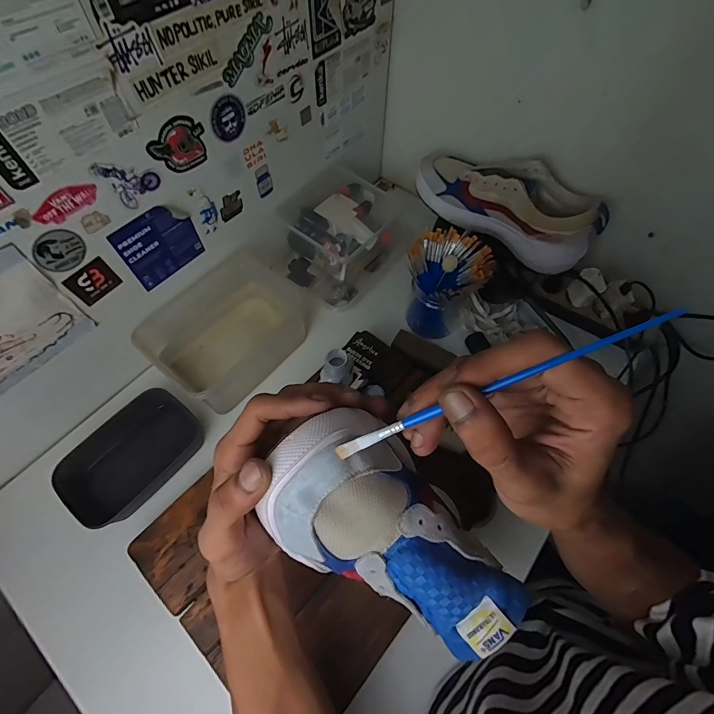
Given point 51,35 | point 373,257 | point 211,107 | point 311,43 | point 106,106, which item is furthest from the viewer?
point 373,257

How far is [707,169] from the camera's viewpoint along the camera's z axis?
16.19 inches

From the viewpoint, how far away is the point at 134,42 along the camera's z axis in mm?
341

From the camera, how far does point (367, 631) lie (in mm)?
408

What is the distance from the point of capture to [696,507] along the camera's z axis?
0.813 meters

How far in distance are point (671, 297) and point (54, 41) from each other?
82.9 centimetres

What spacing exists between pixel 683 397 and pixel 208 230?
928mm

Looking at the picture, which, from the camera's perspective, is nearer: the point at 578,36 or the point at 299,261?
the point at 578,36

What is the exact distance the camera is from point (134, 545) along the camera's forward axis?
0.440 m

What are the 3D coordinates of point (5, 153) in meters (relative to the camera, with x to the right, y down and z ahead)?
(-0.296, -0.172, 0.315)

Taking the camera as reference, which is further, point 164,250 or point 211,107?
point 164,250

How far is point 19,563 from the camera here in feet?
1.512

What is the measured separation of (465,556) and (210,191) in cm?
50.5

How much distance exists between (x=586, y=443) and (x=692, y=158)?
0.449 metres

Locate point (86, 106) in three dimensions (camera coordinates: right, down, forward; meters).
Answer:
(-0.246, -0.228, 0.340)

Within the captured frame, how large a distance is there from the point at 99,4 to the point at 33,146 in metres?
0.129

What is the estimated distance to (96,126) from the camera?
0.355m

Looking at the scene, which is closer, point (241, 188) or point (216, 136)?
point (216, 136)

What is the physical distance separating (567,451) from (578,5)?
544 millimetres

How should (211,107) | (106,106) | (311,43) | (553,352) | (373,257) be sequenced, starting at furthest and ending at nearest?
1. (373,257)
2. (311,43)
3. (211,107)
4. (106,106)
5. (553,352)

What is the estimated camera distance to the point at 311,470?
0.648ft

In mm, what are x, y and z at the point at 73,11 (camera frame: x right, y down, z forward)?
(-227, -276, 299)

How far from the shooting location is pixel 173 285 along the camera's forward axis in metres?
0.542
